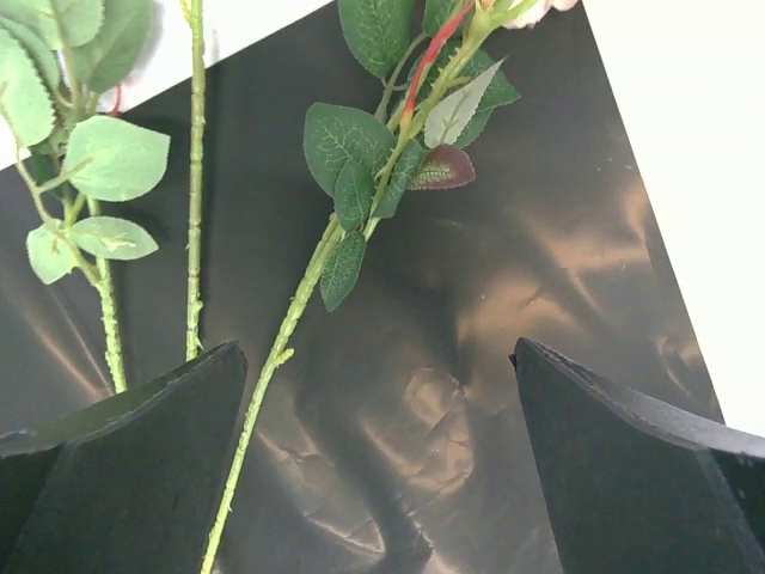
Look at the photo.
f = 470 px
Question: whats the distance gripper tips -> the leafy stems at <304, 281>
(in centimetres)
Answer: approximately 6.9cm

